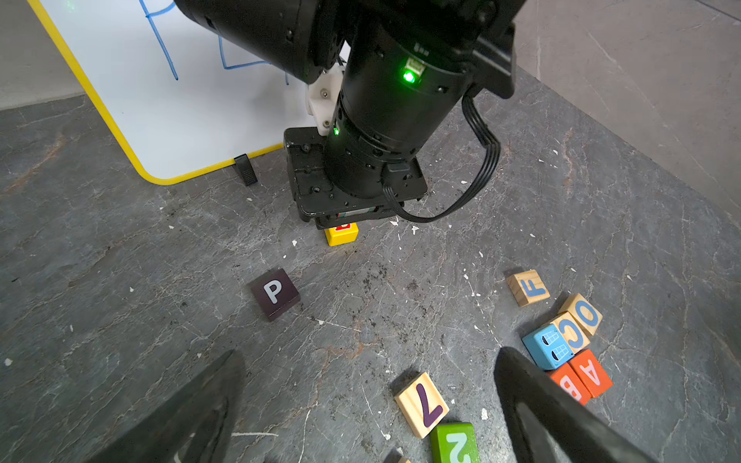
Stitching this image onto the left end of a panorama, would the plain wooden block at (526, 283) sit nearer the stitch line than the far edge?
yes

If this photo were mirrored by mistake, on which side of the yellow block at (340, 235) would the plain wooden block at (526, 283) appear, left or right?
left

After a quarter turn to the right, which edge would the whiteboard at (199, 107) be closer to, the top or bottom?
top

